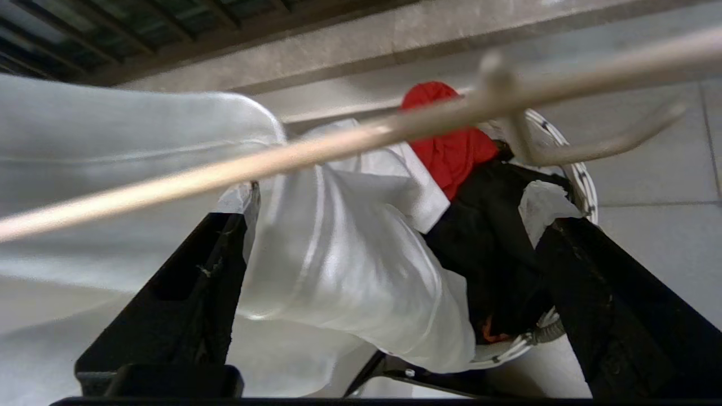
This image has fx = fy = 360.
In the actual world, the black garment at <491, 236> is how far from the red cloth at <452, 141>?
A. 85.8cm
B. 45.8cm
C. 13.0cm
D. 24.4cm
C.
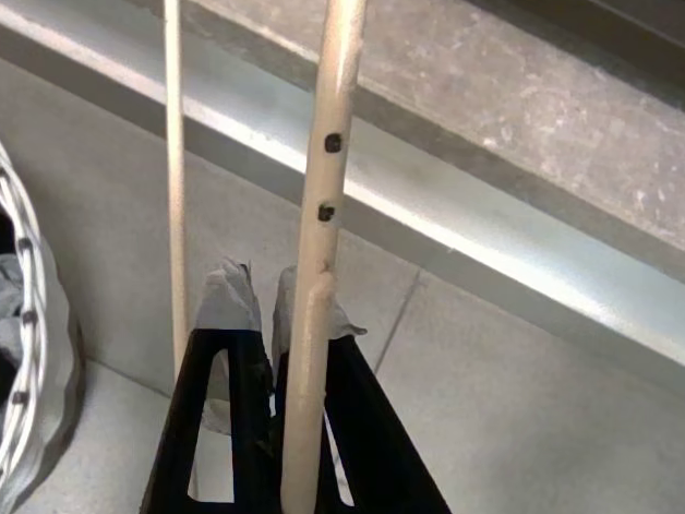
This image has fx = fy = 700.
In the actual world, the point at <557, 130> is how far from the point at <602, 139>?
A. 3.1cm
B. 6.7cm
A.
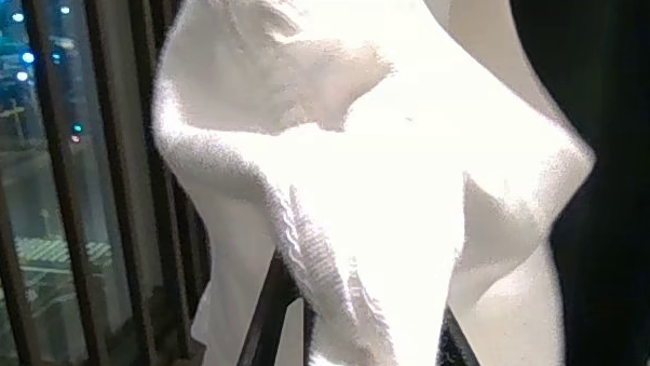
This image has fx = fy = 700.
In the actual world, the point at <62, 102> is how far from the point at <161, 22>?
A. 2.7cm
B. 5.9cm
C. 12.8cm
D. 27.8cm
D.
